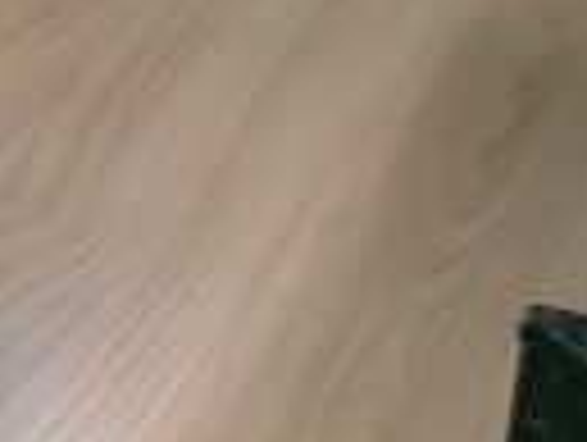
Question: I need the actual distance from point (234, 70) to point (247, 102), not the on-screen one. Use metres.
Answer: 0.019 metres

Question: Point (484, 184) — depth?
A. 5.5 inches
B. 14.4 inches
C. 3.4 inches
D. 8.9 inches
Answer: B.

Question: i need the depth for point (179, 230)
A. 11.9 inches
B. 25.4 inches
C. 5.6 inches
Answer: A.

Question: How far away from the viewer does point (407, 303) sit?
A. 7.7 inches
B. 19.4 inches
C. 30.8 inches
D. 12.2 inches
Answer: D.

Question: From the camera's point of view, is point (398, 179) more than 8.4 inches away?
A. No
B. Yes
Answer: B.

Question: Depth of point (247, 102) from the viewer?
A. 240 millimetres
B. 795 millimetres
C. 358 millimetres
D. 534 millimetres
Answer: C.

